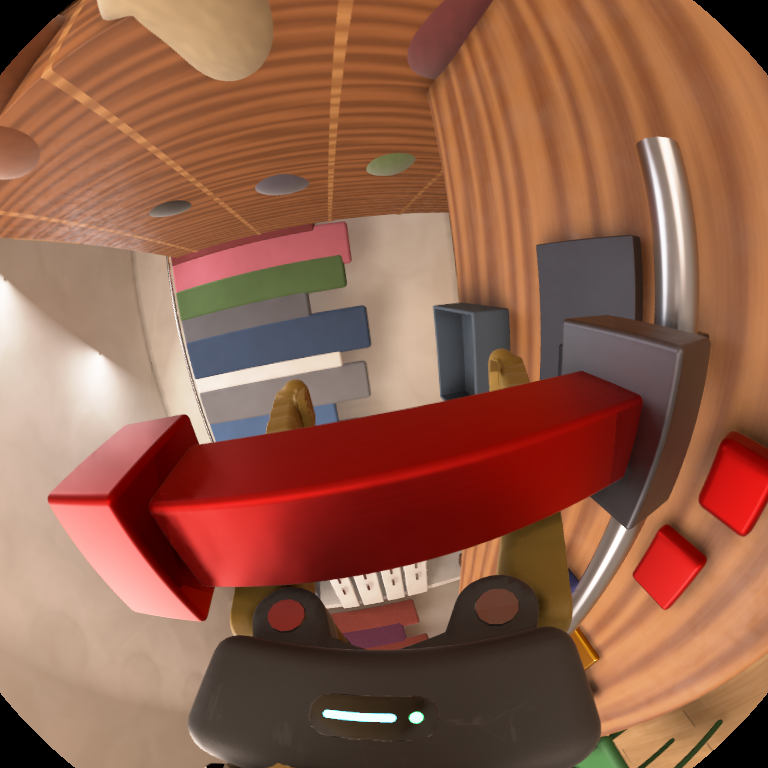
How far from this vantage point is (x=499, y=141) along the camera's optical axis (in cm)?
27.6

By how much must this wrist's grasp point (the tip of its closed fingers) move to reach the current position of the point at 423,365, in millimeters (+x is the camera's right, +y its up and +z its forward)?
(313, 155, 2196)

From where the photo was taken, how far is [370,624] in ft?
7.562

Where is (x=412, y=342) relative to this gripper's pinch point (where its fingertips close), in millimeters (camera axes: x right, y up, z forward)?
(216, 335, 2120)

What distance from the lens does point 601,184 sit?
0.168 meters

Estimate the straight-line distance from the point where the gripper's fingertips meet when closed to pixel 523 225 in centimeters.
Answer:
26.0

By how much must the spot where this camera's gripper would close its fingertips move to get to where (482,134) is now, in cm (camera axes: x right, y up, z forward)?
(12.8, 35.8, 6.8)

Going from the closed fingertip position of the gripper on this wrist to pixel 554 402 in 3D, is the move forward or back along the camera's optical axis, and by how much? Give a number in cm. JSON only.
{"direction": "back", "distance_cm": 16.8}

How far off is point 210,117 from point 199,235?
0.944m

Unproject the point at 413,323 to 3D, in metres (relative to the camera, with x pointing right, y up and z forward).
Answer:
(0.233, 0.478, 2.308)

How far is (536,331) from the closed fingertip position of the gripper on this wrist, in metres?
0.212

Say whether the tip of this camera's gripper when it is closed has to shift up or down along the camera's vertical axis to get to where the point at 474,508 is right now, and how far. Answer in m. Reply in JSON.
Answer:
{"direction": "down", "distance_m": 0.023}

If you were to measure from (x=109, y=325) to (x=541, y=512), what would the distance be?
244.8cm

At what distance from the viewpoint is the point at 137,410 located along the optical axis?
1700mm

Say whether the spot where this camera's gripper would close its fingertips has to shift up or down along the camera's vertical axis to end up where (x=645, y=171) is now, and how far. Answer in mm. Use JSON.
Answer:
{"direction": "up", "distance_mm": 81}

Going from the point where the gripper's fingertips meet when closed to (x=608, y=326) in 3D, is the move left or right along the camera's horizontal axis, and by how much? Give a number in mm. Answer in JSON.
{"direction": "right", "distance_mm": 55}

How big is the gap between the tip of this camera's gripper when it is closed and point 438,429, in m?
0.171

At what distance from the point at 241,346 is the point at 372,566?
6.374 feet

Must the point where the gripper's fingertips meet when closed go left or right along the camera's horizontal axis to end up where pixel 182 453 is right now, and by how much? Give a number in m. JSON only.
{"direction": "left", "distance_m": 0.065}

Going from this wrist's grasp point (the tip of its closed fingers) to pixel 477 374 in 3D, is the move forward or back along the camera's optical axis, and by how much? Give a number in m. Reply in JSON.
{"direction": "forward", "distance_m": 0.166}
